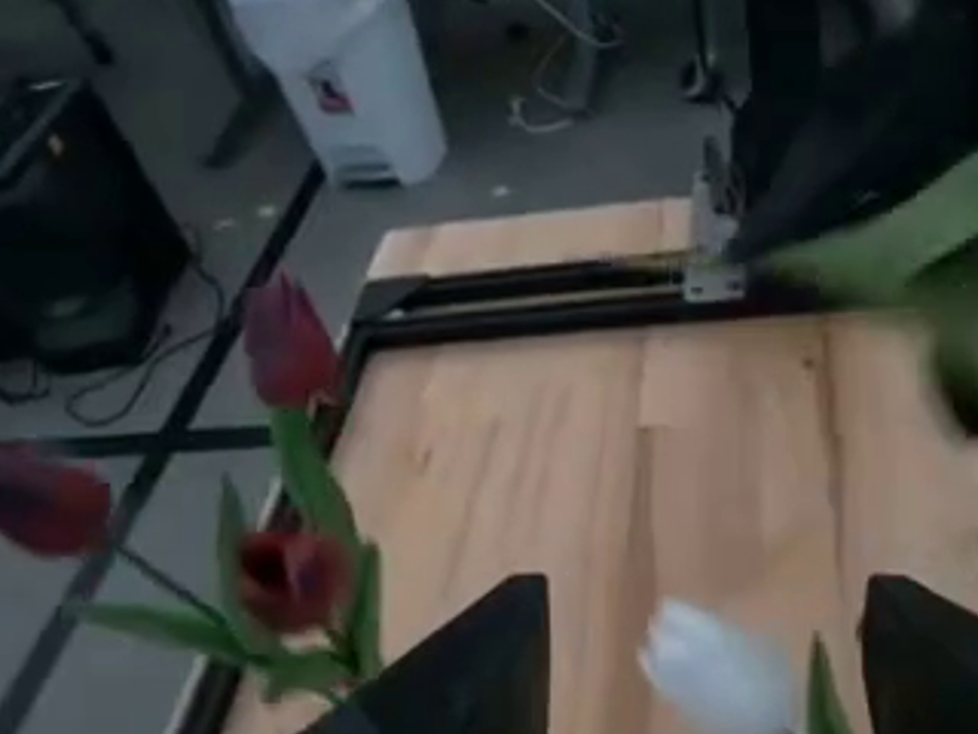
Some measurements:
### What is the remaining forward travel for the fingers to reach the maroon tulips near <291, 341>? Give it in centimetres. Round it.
25 centimetres.

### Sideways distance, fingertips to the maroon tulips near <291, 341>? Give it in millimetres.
133 millimetres to the left.

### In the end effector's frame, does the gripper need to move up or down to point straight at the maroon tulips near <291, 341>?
Down.

